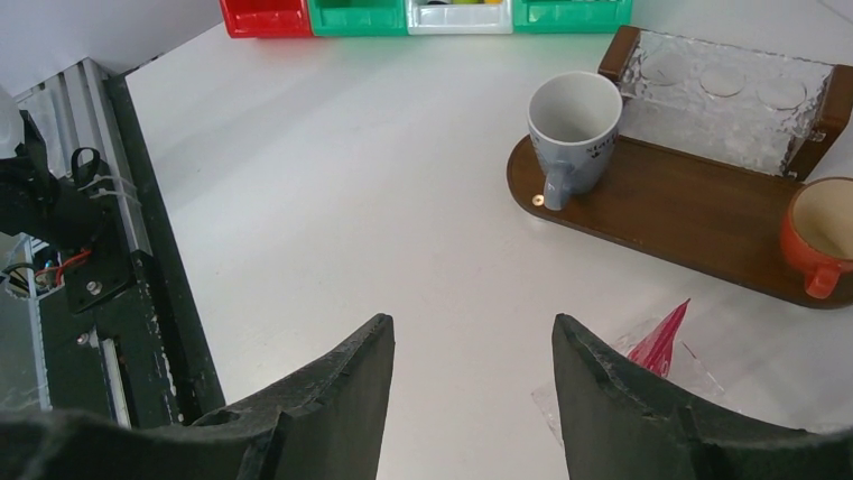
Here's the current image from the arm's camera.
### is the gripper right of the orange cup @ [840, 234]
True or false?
False.

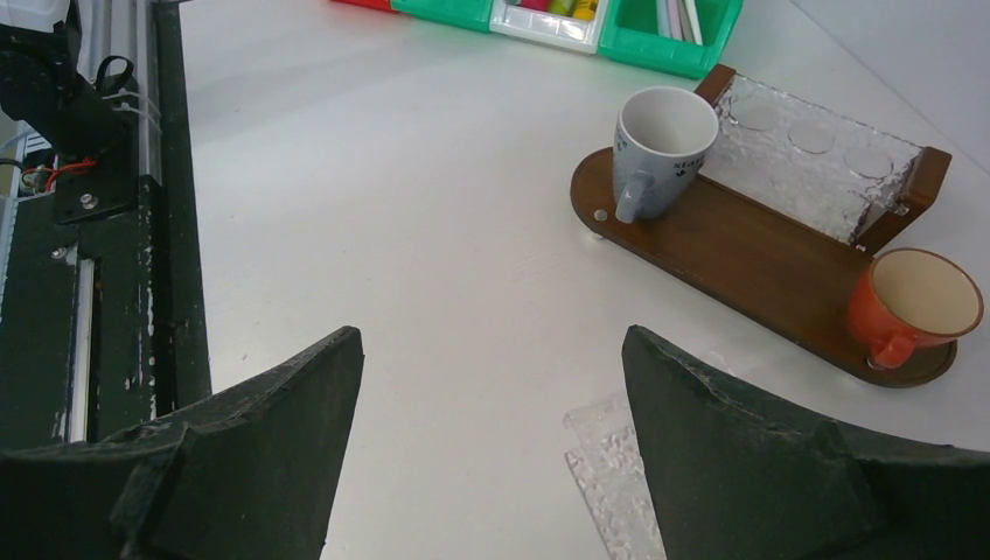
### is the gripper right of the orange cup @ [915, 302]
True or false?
False.

